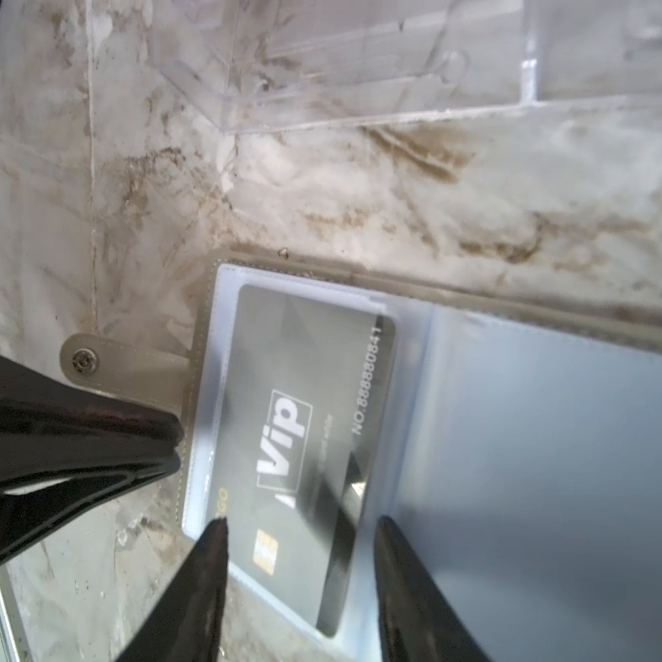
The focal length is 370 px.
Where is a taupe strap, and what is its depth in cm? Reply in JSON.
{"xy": [131, 373], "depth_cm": 14.0}
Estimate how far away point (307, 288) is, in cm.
11.4
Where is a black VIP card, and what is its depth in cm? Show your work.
Position in the image: (311, 357)
Edge pixels: (263, 585), (321, 302)
Span in the image = √((321 - 263)² + (585 - 302)²) = 289 px
Physical span ≈ 8.7 cm
Distance = focal length · physical span / span in the image = 370 · 8.7 / 289 = 11.1 cm
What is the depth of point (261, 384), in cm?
12.1
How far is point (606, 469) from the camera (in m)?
0.078
